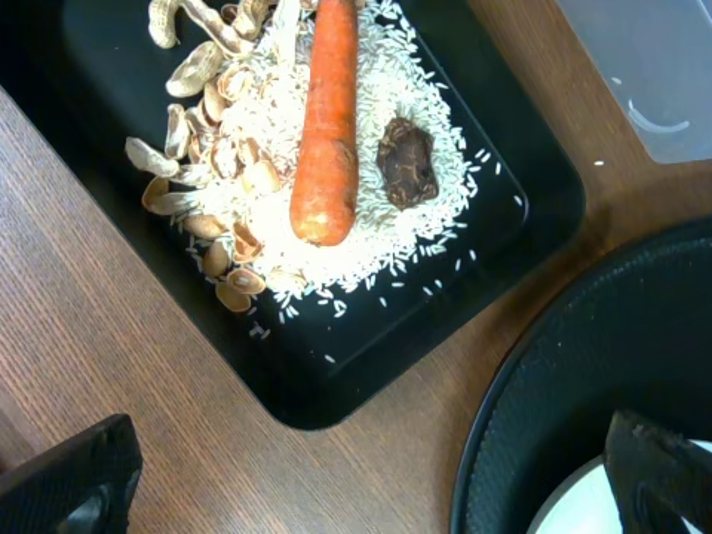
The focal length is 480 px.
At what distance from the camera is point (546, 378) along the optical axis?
0.906ft

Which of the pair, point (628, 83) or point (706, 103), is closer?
point (706, 103)

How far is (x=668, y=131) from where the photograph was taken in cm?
25.4

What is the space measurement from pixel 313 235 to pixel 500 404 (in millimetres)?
147

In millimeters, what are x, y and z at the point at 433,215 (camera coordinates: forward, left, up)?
(263, -43, 28)

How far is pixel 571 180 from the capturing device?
23.6cm

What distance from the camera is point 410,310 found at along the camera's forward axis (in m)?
0.27

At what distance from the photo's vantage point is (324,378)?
0.26 m

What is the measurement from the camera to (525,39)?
26.7cm

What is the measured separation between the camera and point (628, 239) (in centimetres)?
28.3

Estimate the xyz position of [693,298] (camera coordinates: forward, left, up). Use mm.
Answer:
(286, -209, -20)

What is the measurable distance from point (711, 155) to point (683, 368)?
0.439ft

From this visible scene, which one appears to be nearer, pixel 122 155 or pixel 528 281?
pixel 122 155

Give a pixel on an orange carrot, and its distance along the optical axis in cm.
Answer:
(327, 119), 23.0 cm

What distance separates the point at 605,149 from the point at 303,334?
0.21 m

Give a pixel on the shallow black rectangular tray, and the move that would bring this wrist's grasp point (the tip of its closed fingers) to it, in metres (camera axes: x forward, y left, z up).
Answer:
(390, 340), offset (0.167, -0.016, -0.006)

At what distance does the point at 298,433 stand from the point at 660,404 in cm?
22.2

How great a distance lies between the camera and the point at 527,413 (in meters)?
0.28
